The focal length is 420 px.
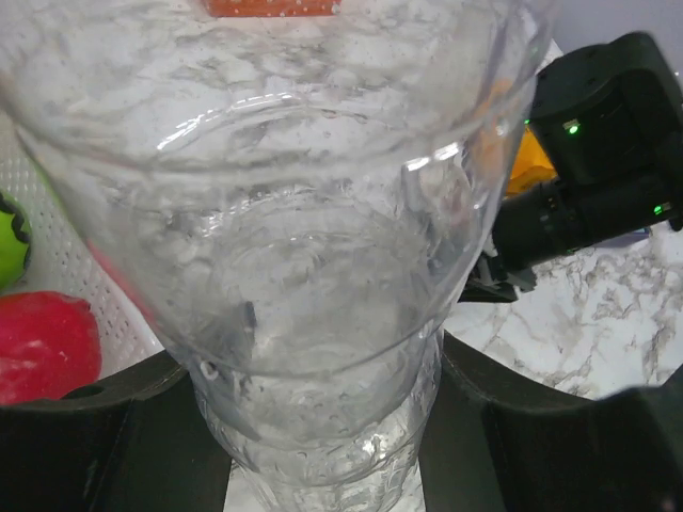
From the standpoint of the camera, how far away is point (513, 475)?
5.8 centimetres

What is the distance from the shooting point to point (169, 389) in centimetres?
7.8

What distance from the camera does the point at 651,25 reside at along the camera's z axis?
2.241 feet

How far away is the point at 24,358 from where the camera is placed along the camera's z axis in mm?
206

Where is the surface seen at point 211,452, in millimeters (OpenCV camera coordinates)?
(-33, 48, 104)

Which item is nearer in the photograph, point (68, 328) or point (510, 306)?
point (68, 328)

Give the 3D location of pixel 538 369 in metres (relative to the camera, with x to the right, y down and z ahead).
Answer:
(0.212, 0.118, 0.453)

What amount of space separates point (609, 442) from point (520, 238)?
28.7 cm

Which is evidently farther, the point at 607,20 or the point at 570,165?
the point at 607,20

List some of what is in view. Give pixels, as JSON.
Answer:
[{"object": "clear bottle", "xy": [310, 266]}]

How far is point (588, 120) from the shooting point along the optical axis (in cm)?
23.0

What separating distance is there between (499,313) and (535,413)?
1.463ft

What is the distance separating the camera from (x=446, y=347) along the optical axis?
3.99 inches

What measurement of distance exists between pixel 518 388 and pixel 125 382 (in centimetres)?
7.4

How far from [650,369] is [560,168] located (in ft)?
1.349

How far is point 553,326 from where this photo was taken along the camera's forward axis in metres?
0.485

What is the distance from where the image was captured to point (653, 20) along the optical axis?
679 millimetres

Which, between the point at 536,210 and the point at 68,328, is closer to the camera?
the point at 68,328
